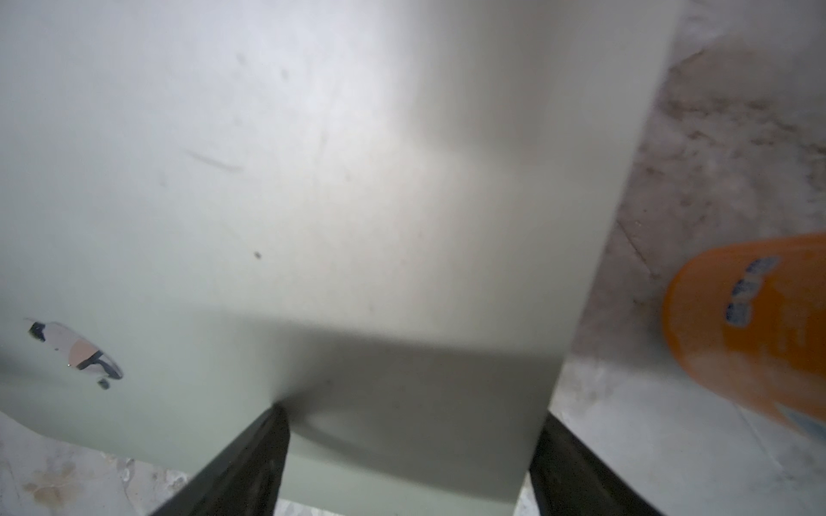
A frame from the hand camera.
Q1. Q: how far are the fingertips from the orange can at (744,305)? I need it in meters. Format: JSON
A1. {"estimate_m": 0.117}

